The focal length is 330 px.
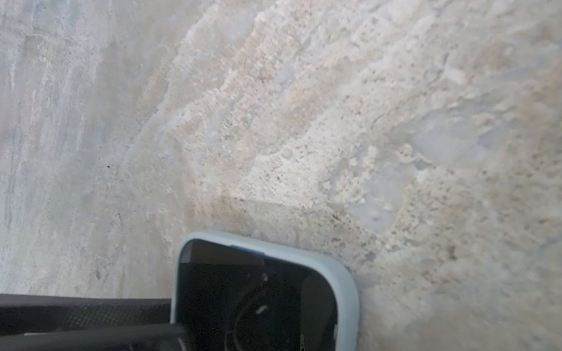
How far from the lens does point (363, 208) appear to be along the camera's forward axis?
0.314 ft

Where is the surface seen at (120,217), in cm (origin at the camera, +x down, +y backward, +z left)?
(2.2, -18.5, 8.5)

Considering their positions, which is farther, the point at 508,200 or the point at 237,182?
the point at 237,182

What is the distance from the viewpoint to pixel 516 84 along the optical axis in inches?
2.89

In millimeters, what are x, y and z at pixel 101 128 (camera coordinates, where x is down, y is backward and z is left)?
(-24, -203, 101)

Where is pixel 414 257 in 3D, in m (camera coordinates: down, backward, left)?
(0.022, -0.085, -0.037)

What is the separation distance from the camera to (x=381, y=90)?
95 mm

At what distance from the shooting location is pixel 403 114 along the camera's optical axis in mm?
91

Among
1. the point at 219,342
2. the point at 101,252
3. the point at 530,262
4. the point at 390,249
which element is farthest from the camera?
the point at 101,252

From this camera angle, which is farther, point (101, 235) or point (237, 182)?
point (101, 235)

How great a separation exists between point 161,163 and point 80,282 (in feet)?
0.341

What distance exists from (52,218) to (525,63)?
27.6cm

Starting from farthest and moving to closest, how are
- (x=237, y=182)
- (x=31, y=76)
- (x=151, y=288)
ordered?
(x=31, y=76) → (x=151, y=288) → (x=237, y=182)

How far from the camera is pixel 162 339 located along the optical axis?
0.105 metres

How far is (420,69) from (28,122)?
299 mm

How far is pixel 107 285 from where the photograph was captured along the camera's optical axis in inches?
7.43

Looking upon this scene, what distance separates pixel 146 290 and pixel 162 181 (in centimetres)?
5.1

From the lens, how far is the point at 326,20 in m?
0.110

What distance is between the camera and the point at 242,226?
0.127 meters

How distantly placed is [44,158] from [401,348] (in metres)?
0.269

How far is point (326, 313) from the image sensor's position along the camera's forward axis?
0.086 m

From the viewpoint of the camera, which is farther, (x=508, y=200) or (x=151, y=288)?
(x=151, y=288)
